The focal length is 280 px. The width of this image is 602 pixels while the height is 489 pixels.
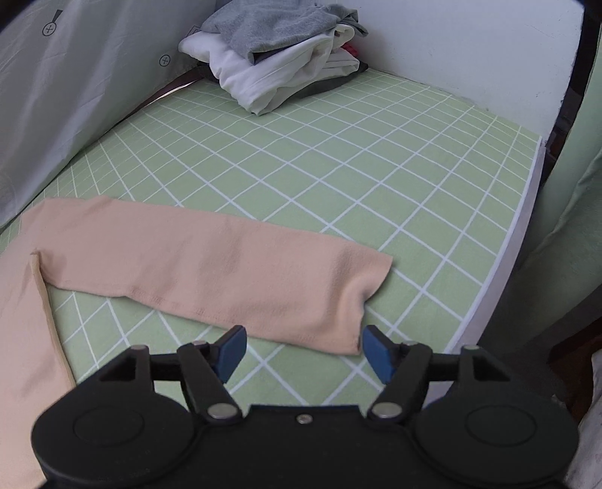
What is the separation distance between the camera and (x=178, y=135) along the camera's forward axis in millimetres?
361

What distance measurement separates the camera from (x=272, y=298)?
0.651ft

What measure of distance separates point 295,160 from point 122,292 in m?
0.220

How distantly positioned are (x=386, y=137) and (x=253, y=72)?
0.681ft

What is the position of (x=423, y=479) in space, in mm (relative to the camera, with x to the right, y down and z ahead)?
(20, 39, 35)

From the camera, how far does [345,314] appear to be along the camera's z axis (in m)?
0.186

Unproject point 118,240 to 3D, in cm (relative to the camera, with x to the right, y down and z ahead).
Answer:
(-19.9, -2.1, 24.7)

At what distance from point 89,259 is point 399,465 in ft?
1.060

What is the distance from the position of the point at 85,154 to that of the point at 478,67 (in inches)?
29.35

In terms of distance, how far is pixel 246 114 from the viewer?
37.2 cm

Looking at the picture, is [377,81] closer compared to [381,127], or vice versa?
[381,127]

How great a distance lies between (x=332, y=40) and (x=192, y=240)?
0.352 metres

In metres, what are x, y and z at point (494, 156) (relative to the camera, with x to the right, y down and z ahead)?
(0.243, -0.135, 0.288)

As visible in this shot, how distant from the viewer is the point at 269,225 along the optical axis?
0.233m

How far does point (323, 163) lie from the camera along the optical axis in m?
0.284

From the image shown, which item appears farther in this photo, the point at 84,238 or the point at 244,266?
the point at 84,238

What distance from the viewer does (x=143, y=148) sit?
0.356m

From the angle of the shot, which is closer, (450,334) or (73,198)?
(450,334)

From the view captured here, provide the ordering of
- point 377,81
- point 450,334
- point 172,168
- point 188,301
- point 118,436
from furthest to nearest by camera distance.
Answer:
point 377,81 > point 172,168 > point 188,301 > point 450,334 > point 118,436

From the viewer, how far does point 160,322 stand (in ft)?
0.634

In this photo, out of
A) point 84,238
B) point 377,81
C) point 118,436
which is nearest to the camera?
point 118,436

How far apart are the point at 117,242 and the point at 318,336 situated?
227 mm

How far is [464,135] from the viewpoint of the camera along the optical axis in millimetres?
314
